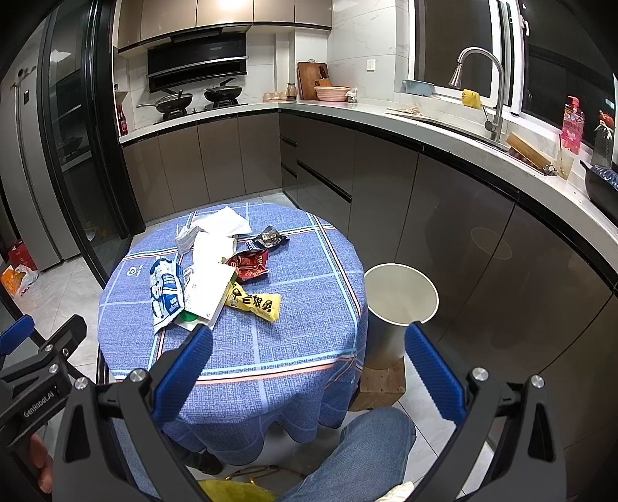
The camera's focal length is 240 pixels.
From where this photo was taken, how far away is the surface at (365, 329)? (in feet)
1.3 ft.
Depth estimate for the surface at (189, 163), please. (in feet)
5.1 ft.
What distance is the surface at (280, 129) from the camera at? (in feet)
5.4 ft.
How far into the scene is the surface at (497, 252), counting from the camera? (in feet)
1.5 ft.
